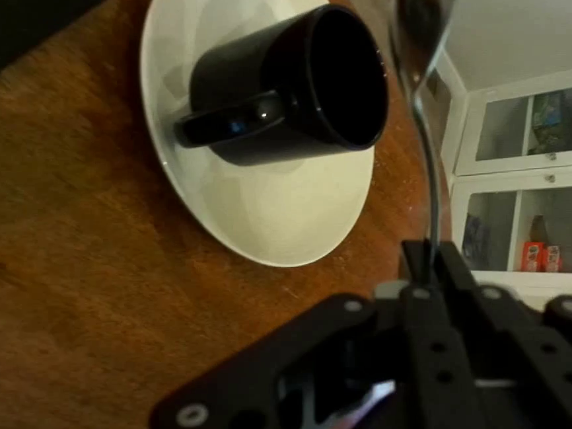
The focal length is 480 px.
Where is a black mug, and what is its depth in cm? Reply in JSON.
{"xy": [287, 86], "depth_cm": 25.2}
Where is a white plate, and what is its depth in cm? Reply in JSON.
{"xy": [281, 220], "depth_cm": 35.4}
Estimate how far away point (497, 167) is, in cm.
218.8
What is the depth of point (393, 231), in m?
0.501
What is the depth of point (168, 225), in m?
0.294
